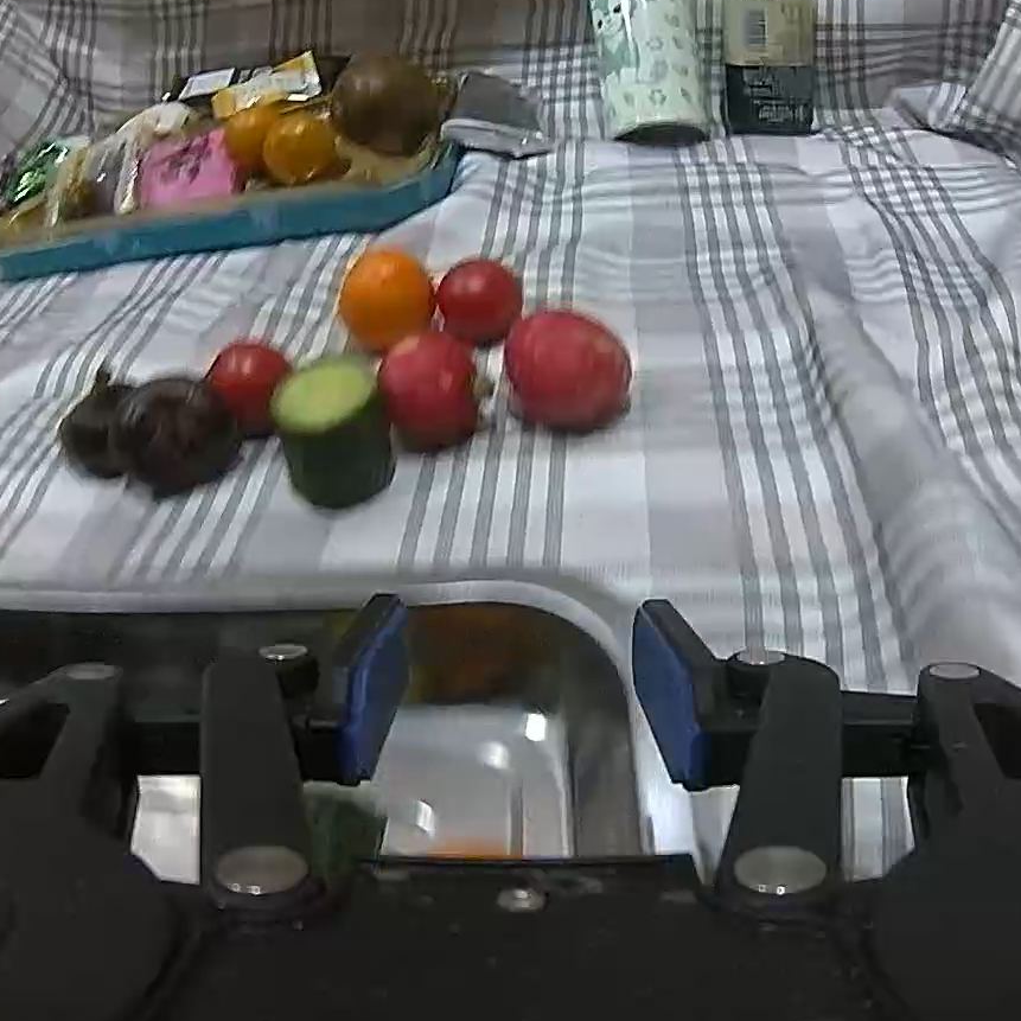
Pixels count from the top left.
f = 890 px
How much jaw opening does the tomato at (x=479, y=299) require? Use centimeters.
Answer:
3.4 centimeters
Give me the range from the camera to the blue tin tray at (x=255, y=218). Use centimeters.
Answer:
45.1 centimeters
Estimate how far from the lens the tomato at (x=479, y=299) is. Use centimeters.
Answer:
34.7 centimeters
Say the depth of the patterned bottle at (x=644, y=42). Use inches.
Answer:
19.8 inches
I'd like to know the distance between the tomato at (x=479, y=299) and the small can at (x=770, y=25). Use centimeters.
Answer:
29.1 centimeters
